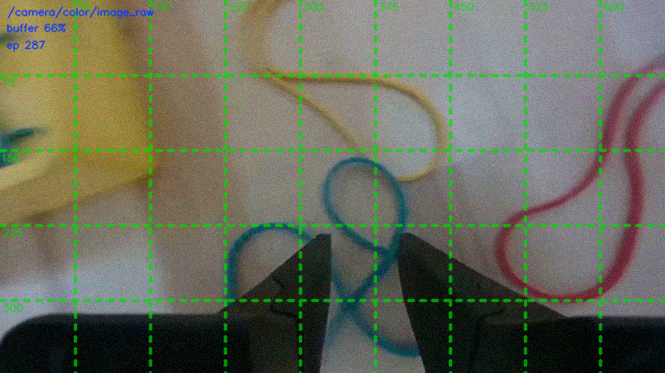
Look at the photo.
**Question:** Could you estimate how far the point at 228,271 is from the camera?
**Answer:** 0.116 meters

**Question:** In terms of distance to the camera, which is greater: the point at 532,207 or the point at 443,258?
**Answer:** the point at 532,207

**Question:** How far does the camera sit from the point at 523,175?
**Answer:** 0.112 meters

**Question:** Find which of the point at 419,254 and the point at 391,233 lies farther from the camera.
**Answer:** the point at 391,233

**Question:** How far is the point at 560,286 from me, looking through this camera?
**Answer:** 0.108 meters

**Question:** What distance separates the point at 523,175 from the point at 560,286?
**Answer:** 0.038 meters

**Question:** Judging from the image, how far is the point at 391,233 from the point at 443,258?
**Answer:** 0.029 meters

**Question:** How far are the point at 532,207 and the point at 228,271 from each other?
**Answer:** 0.104 meters

